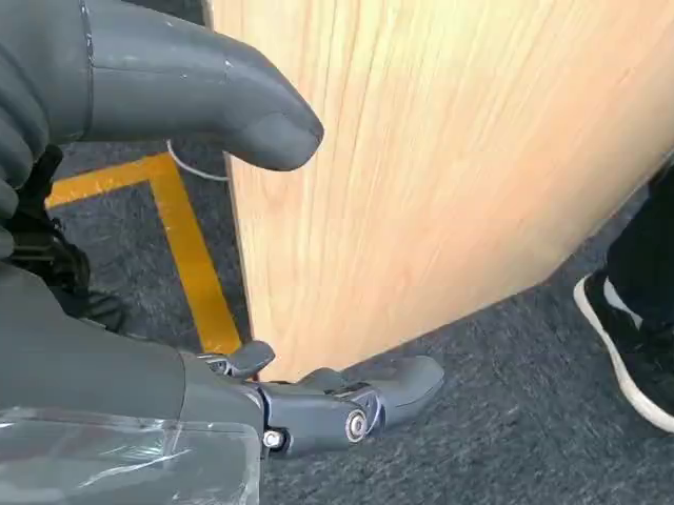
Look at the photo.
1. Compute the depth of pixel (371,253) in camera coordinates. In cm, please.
44.8
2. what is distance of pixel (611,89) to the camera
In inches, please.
16.2
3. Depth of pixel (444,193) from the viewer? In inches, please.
16.5
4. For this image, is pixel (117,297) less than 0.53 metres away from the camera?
nope
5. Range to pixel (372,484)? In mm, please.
651
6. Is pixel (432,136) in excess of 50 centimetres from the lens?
nope
